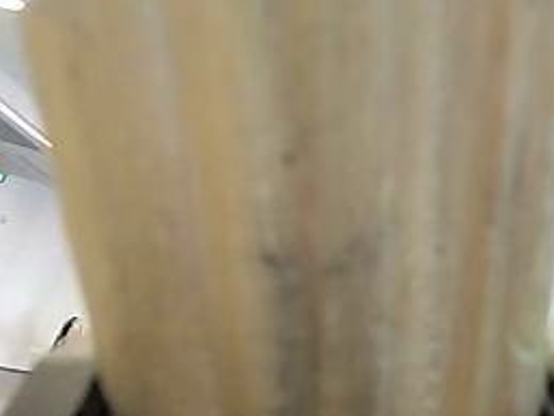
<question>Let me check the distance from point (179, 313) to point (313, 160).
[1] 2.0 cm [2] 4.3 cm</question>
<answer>1</answer>
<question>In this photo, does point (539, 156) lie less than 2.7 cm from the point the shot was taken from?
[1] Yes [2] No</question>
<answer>2</answer>
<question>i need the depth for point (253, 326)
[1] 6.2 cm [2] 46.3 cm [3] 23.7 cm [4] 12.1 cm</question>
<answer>1</answer>
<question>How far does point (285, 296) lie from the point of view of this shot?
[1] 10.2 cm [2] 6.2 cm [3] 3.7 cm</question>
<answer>2</answer>
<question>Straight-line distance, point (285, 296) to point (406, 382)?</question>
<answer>1.4 cm</answer>
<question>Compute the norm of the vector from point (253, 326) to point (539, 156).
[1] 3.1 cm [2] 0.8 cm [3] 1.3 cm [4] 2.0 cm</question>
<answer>1</answer>
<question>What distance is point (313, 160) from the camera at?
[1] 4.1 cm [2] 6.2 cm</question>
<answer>2</answer>
